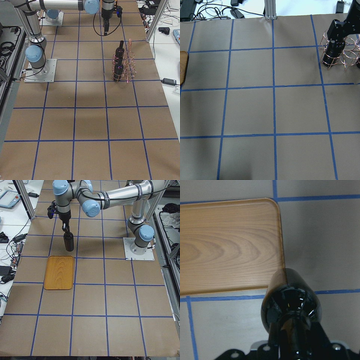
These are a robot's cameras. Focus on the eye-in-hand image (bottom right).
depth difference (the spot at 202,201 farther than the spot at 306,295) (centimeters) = 24.3
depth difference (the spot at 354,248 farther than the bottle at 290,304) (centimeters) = 25.0
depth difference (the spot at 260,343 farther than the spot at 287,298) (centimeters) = 28.4
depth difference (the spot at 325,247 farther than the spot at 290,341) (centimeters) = 31.0
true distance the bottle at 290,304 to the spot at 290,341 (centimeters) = 6.0
